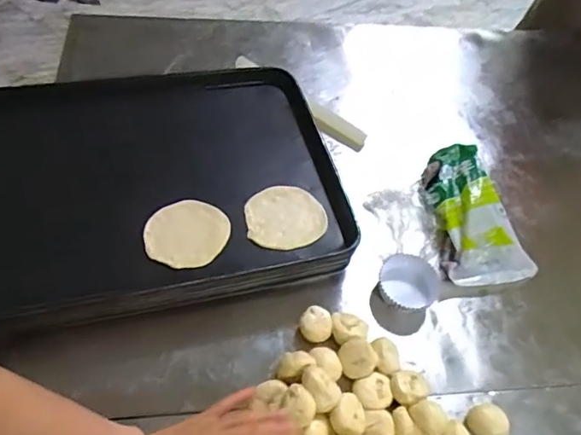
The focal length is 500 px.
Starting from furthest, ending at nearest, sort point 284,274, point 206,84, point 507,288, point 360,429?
point 206,84 > point 507,288 > point 284,274 > point 360,429

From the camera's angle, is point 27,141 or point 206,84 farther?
point 206,84

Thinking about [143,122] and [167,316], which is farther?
[143,122]

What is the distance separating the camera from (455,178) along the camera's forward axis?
0.820m

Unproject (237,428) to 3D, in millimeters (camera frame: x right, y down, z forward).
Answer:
(-56, 220, 521)

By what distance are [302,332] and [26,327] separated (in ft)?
1.103

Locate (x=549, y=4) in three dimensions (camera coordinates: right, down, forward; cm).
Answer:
(62.1, -51.1, 121.2)

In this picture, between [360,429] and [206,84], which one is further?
[206,84]

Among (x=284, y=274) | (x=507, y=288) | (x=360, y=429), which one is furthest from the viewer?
(x=507, y=288)

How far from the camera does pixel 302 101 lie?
80.9cm

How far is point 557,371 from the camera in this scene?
684 mm

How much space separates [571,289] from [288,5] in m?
2.078

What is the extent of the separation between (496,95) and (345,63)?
0.314 meters

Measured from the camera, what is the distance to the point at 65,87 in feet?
2.559

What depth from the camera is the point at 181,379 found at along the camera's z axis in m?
0.617

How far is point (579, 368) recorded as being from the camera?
2.269 feet

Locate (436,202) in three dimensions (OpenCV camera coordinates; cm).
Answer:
(23.0, -2.4, 79.8)

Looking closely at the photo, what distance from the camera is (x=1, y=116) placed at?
2.383 feet

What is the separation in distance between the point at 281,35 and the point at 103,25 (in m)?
0.354

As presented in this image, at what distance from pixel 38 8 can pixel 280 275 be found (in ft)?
5.700

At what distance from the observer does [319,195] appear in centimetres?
76.1

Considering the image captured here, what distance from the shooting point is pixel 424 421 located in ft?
1.963

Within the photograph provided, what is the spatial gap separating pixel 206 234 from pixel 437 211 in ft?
1.194
